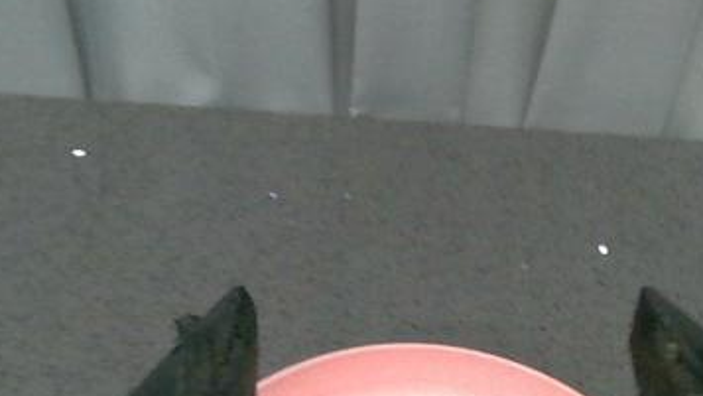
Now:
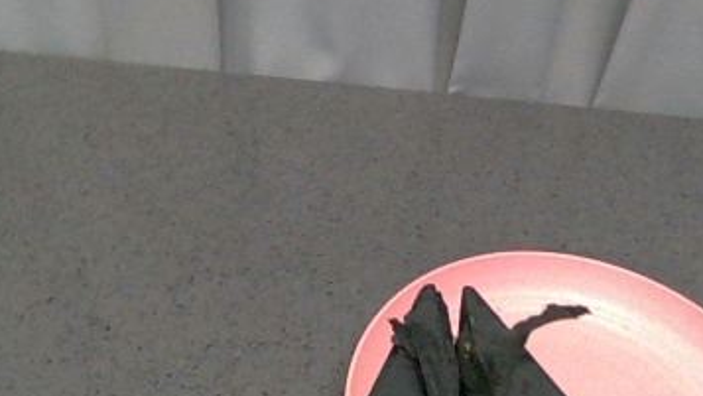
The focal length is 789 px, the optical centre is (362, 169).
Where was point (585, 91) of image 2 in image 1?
[515, 108]
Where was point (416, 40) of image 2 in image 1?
[305, 56]
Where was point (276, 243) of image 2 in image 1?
[98, 329]
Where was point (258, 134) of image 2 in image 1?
[110, 179]
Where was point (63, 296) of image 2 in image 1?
out of view
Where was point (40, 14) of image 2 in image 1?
out of view
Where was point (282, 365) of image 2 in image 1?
out of view
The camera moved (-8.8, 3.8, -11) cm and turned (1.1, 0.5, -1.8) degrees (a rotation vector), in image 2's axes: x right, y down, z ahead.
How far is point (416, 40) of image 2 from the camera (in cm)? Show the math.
In image 1: (305, 56)
Lens distortion: small
Corrected for the turn = (305, 56) rotated by (-1.1, -0.5, 1.8) degrees = (302, 70)
Shift in x = 302 - 416 = -114 px
Pixels from centre = 302 - 362 = -60 px
Depth = (focal length * move right - pixels from centre * move ahead) / shift = (789 * (-8.8) - (-60) * (-11)) / (-114) = (-6943.2 - 660) / (-114) = -7603.2 / (-114) = 66.7 cm
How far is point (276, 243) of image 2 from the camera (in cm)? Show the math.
In image 1: (98, 329)
Lens distortion: small
Corrected for the turn = (98, 329) rotated by (-1.1, -0.5, 1.8) degrees = (84, 337)
Shift in x = 84 - 276 = -192 px
Pixels from centre = 84 - 362 = -278 px
Depth = (focal length * move right - pixels from centre * move ahead) / shift = (789 * (-8.8) - (-278) * (-11)) / (-192) = (-6943.2 - 3058) / (-192) = -10001.2 / (-192) = 52.1 cm
